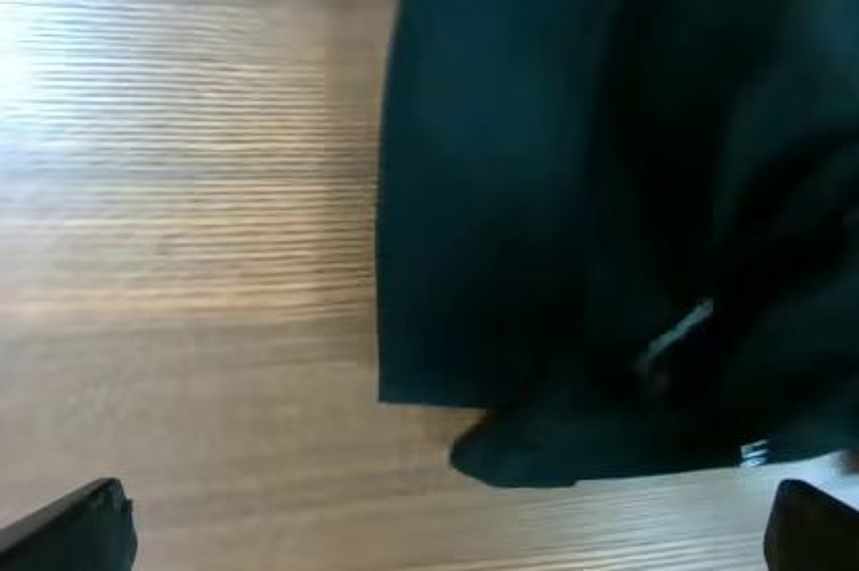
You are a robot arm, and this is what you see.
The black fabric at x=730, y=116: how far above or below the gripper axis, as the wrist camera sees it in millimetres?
up by 30 mm
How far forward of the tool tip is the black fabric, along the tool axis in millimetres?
126 mm
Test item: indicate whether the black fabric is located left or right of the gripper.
right
